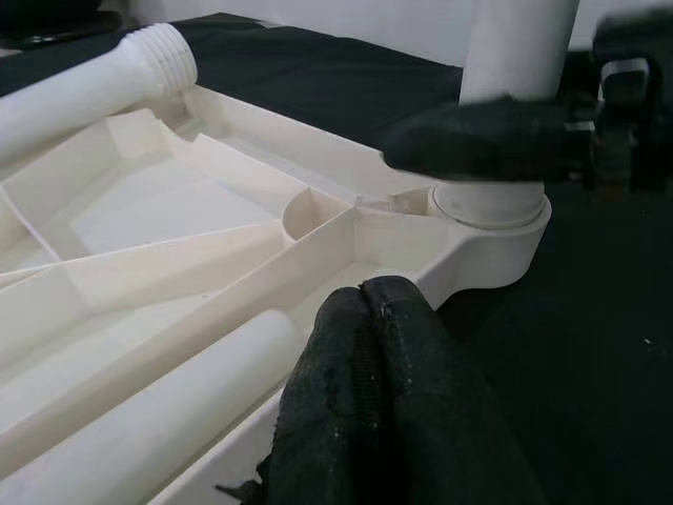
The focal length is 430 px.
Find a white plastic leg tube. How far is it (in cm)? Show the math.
Pixel: (153, 63)
Opposite edges: (78, 65), (100, 118)
Apparent size = √((100 − 78)² + (118 − 65)²) = 57 px
Actual size ≈ 3.9 cm
Depth = focal length × actual size / apparent size = 430 × 3.9 / 57 = 29.4 cm
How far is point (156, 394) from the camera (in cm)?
14.0
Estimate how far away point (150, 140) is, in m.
0.32
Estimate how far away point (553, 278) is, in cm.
21.3
